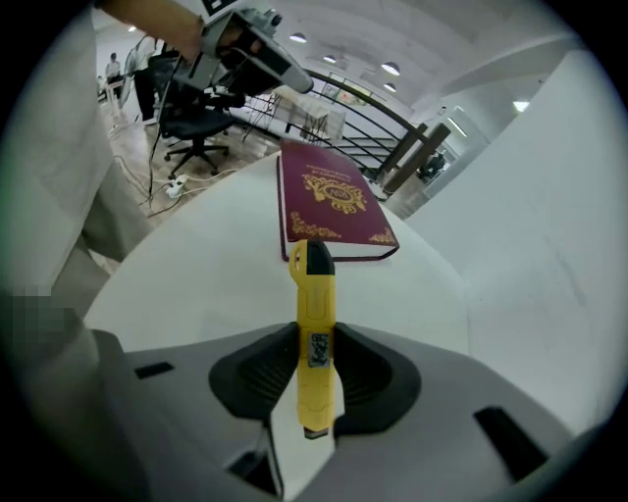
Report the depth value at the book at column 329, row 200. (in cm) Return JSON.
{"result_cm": 17.6}

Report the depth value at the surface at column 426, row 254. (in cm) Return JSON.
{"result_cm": 30.8}

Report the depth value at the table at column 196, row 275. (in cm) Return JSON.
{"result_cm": 12.1}

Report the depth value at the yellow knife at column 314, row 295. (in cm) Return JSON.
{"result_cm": 10.4}

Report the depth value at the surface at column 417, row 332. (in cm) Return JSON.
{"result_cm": 19.1}

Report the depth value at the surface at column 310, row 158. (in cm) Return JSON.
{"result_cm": 21.5}

